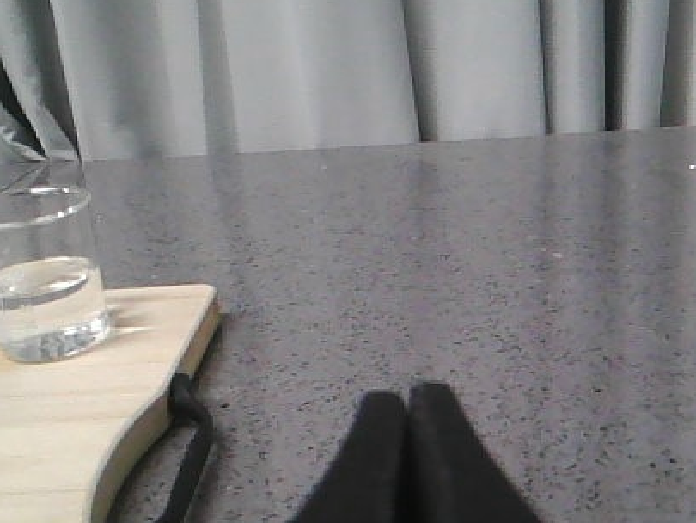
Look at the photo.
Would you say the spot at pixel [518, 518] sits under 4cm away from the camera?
No
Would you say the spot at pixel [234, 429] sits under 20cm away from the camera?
No
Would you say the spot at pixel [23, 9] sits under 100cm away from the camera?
Yes
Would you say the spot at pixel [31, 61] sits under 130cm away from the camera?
Yes
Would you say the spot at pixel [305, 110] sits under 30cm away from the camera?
No
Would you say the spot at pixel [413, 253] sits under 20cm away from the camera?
No
